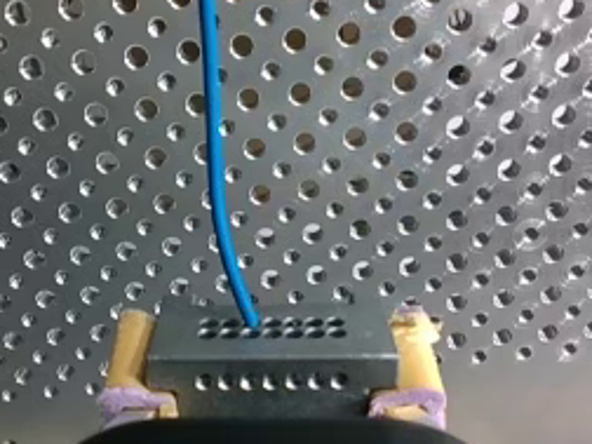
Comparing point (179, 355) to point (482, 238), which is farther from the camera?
point (482, 238)

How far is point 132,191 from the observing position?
28.3cm

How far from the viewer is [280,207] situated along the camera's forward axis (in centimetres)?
28.8

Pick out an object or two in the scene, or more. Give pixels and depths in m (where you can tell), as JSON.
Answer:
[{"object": "black connector", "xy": [271, 360], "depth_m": 0.112}, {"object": "cable", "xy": [217, 142]}]

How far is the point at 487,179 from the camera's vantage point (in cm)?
28.5

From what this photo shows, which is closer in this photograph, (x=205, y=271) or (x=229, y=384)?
(x=229, y=384)

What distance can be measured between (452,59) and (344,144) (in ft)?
0.16

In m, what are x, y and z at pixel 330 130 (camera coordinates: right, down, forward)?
(0.013, -0.035, 0.275)

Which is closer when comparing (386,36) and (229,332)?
(229,332)

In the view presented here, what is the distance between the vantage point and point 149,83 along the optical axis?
265mm

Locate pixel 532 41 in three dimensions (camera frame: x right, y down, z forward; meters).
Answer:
(0.086, -0.066, 0.263)

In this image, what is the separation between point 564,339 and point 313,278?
115mm

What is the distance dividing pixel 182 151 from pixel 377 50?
3.30 inches

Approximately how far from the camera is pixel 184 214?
0.29 metres

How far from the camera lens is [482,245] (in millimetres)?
298

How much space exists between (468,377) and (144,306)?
0.493 feet

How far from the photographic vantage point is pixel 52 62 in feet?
0.85

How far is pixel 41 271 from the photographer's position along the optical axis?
29.6cm
